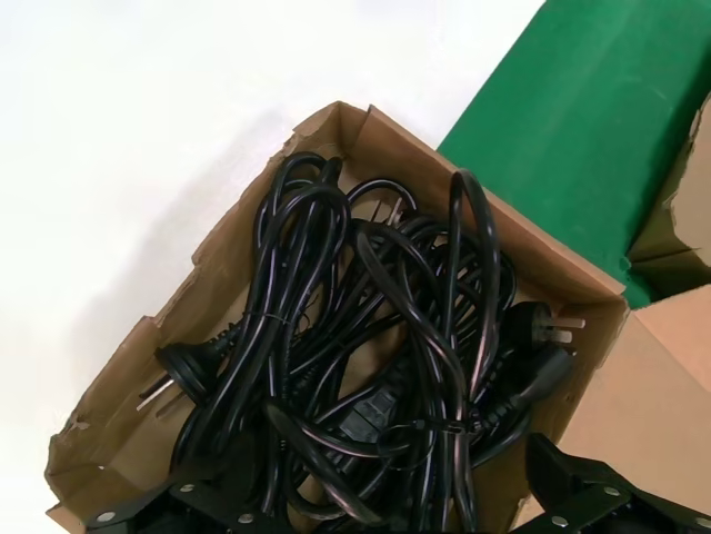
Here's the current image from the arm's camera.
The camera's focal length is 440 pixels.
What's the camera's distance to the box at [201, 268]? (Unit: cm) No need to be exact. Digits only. 22
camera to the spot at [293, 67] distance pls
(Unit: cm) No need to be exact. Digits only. 29
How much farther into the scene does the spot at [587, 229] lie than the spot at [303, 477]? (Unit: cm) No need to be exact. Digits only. 8
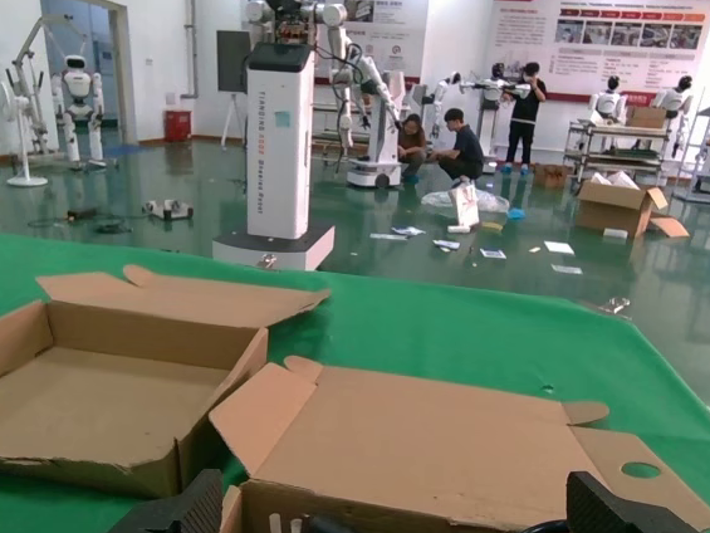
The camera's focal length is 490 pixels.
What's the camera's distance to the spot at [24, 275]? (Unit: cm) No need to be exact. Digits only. 71
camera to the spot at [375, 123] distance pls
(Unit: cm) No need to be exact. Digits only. 513
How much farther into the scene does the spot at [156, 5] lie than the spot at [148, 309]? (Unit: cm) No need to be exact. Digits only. 591
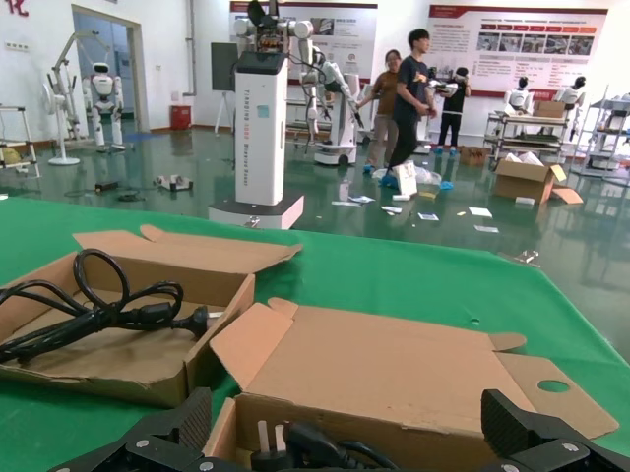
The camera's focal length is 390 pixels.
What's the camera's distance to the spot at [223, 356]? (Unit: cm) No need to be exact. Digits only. 32
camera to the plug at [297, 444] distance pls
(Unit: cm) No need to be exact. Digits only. 26
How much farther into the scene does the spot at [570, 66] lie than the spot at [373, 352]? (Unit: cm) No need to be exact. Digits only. 553
